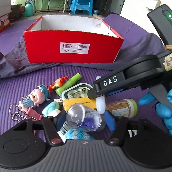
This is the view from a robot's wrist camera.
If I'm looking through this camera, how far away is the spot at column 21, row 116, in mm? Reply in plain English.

The spot at column 21, row 116 lies at roughly 167 millimeters from the camera.

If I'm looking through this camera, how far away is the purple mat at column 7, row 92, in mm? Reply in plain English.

The purple mat at column 7, row 92 lies at roughly 196 millimeters from the camera.

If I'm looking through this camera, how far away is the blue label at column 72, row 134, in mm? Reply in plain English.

The blue label at column 72, row 134 lies at roughly 144 millimeters from the camera.

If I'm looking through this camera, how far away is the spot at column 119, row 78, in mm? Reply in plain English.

The spot at column 119, row 78 lies at roughly 91 millimeters from the camera.

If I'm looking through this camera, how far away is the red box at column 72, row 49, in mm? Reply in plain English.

The red box at column 72, row 49 lies at roughly 258 millimeters from the camera.

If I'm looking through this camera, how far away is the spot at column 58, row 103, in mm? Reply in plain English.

The spot at column 58, row 103 lies at roughly 193 millimeters from the camera.

